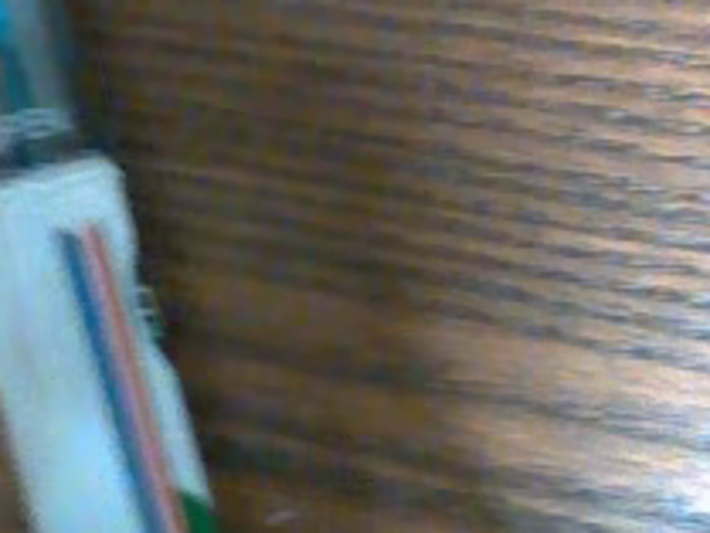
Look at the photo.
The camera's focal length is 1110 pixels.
Input: Checking: how far is the surface at (66, 310) from my camera right now?
Options: 179 mm | 354 mm | 46 mm | 90 mm
Output: 90 mm
Input: depth of the surface at (514, 500)
Options: 55 mm | 102 mm
Output: 102 mm
Input: 220 mm: is the surface at (304, 439) farther than that from the camera?
Options: No | Yes
Output: No
Input: Please tell me the depth of the surface at (511, 89) as seen from the camera.
Options: 215 mm | 467 mm | 99 mm
Output: 99 mm
Input: what is distance of the surface at (562, 273) to the camera
Options: 100 mm | 172 mm | 295 mm
Output: 100 mm
Input: Taking 200 mm as the threshold, is the surface at (86, 69) beyond it from the camera?
Options: Yes | No
Output: No
Input: dist the surface at (331, 113) to the surface at (66, 310)?
Options: 29 mm | 17 mm
Output: 29 mm
